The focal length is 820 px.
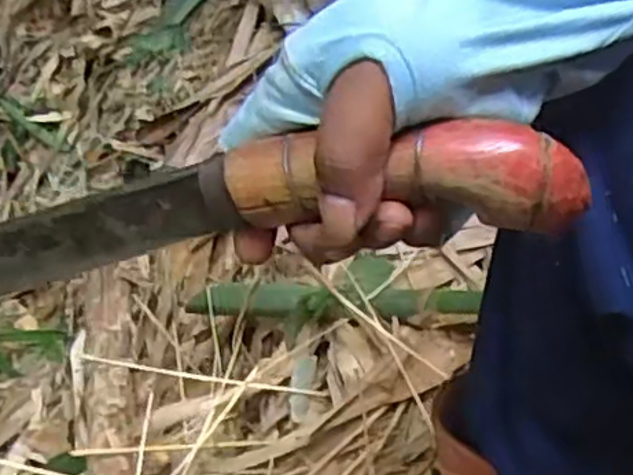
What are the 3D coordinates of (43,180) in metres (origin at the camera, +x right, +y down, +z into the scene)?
(-0.522, -0.108, 1.625)

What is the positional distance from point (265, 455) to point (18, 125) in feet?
3.438

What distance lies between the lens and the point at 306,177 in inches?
11.95

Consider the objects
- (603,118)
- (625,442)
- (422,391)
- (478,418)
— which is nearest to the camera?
(603,118)

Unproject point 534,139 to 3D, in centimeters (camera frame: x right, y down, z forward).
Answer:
(7.8, -3.5, 28.7)

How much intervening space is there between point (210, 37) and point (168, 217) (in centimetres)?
105.8

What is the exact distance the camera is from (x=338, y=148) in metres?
0.277

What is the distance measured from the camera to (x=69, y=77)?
1708 millimetres

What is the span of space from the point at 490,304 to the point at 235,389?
43.3cm

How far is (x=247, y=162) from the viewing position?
309 mm

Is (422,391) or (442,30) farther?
(422,391)

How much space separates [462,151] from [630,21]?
0.282ft

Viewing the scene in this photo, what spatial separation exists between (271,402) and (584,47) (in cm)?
66.9

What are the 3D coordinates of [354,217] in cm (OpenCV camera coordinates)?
(1.4, -0.7, 28.5)

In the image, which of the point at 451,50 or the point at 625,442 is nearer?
the point at 451,50

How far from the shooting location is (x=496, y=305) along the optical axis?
0.485 metres

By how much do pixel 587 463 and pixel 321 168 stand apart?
277 mm

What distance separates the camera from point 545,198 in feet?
0.931

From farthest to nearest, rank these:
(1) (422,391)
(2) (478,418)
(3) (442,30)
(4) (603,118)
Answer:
(1) (422,391) → (2) (478,418) → (4) (603,118) → (3) (442,30)

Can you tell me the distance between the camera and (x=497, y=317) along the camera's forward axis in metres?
0.483

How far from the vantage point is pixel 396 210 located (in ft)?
0.974

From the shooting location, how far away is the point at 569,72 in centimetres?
30.8

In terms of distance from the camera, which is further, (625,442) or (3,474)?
(3,474)
